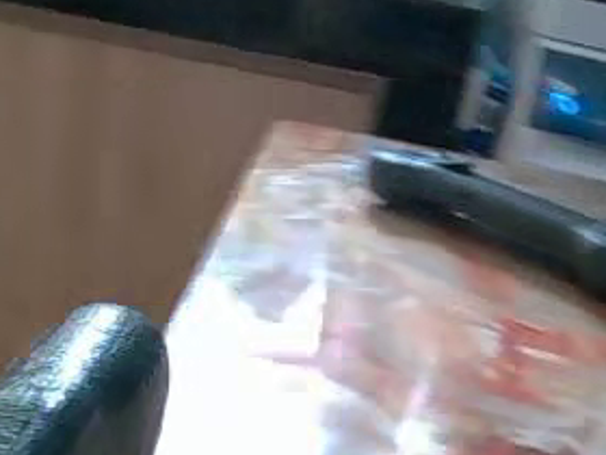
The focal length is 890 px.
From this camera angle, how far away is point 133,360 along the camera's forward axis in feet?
0.301

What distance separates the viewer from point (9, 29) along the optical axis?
0.827 meters

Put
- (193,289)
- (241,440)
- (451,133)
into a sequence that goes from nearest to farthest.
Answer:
(241,440), (193,289), (451,133)

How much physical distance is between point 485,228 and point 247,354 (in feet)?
0.746

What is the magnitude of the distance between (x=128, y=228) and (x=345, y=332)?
0.542m

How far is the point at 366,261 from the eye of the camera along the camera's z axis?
0.429m

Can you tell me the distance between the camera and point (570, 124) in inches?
28.31

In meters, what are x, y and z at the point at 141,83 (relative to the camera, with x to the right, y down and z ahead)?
(-0.146, -0.130, 0.827)

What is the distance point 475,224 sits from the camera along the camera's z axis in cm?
50.4

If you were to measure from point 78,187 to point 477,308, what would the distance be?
1.792ft

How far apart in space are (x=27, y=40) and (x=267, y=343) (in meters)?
0.590

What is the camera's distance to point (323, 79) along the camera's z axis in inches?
31.89

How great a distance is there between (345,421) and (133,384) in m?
0.208

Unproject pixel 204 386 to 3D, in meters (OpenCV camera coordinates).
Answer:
(-0.033, 0.055, 0.294)

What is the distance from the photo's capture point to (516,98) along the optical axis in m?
0.748

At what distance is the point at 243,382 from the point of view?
30.1 centimetres

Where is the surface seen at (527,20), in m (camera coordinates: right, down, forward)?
(0.193, -0.177, 0.746)

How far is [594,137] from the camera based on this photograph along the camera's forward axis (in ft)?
2.345

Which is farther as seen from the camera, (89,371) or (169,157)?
(169,157)

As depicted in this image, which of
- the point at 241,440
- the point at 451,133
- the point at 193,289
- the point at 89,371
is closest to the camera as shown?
the point at 89,371

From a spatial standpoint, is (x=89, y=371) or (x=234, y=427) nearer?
(x=89, y=371)

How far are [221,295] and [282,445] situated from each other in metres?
0.106

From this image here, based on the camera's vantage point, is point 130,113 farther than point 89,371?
Yes
